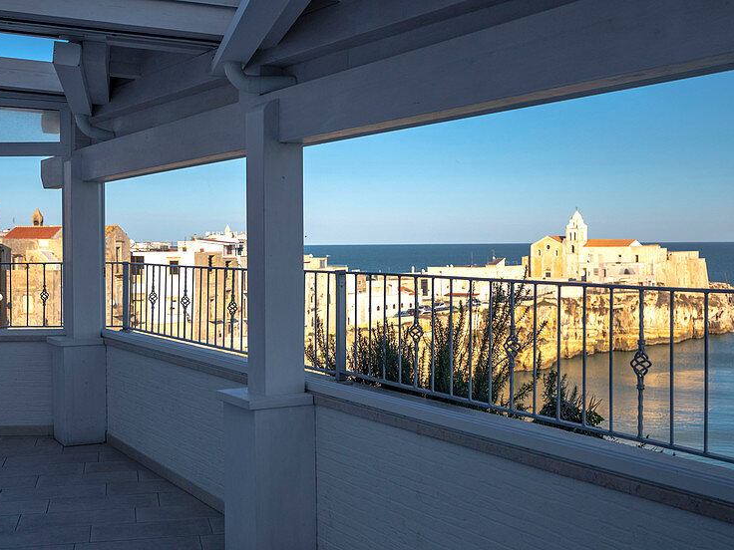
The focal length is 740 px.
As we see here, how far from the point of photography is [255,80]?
11.1 ft

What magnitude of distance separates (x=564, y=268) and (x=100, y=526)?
2822 millimetres

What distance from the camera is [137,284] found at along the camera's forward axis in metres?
5.58

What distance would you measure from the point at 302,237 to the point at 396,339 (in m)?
0.94

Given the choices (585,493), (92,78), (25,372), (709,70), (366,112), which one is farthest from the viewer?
(25,372)

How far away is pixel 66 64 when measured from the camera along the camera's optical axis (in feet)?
13.0

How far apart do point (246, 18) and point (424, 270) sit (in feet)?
5.41

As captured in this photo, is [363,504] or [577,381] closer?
[363,504]

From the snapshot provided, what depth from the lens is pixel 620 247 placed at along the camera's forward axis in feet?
10.8

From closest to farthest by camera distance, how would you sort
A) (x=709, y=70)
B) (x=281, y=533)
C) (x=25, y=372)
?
(x=709, y=70) → (x=281, y=533) → (x=25, y=372)

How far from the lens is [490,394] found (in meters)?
2.93

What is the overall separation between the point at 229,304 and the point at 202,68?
1.37 meters

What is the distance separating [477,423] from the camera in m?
2.71

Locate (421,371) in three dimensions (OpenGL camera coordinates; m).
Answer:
(0.28, -0.51, -3.90)

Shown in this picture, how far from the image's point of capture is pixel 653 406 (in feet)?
12.4

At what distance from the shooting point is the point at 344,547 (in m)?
3.36

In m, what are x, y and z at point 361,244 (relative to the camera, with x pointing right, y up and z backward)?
(-0.25, 1.27, -30.89)

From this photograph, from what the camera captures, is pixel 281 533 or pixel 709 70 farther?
pixel 281 533

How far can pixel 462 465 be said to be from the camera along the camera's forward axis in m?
2.77

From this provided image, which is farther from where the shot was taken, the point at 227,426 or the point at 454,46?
the point at 227,426

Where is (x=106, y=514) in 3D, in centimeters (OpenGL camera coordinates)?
(-149, -137, -413)

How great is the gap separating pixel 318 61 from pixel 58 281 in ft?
13.7

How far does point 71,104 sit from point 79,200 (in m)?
0.84
